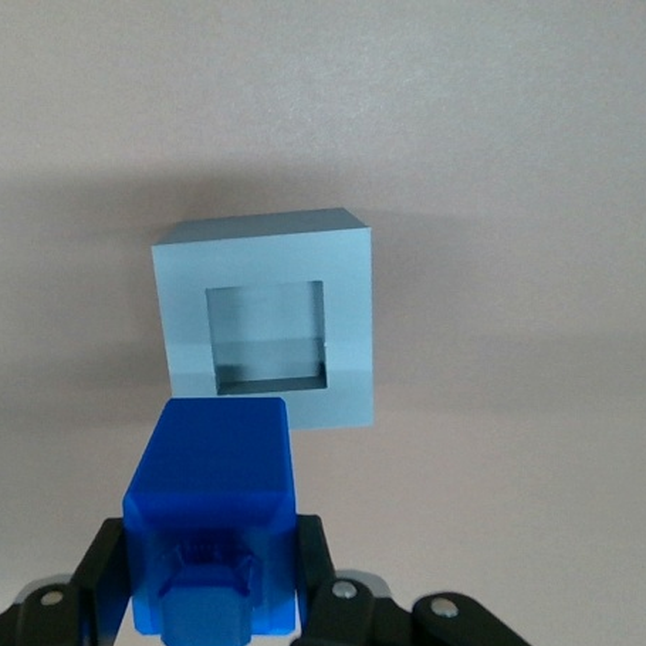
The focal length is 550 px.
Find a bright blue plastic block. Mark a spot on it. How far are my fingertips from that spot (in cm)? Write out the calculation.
Where the fingertips would meet: pixel (216, 529), depth ≈ 15.5 cm
Bright blue plastic block: pixel (210, 518), depth ≈ 14.3 cm
Ahead = object depth − fingertip depth = 14.3 − 15.5 = -1.2 cm
Right of the fingertips ≈ -0.1 cm
Down from the fingertips ≈ -0.7 cm
Straight-line distance = √(ahead² + right² + down²) = √((-1.2)² + (-0.1)² + (-0.7)²) = 1.4 cm
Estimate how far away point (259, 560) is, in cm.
14.4
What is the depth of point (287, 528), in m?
0.14
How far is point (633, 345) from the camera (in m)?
0.31
